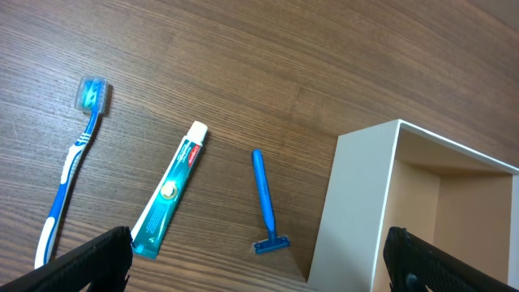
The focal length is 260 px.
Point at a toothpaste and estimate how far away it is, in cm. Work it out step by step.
Position in the image: (148, 231)
Opposite edges: (139, 254), (194, 122)
Apparent size = √((194 - 139)² + (254 - 122)²) = 143 px
Physical size ≈ 14.1 cm
Depth = focal length · physical size / apparent size = 260 · 14.1 / 143 = 25.6 cm
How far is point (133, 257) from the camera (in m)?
0.258
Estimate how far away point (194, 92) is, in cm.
29.8
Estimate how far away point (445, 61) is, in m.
0.428
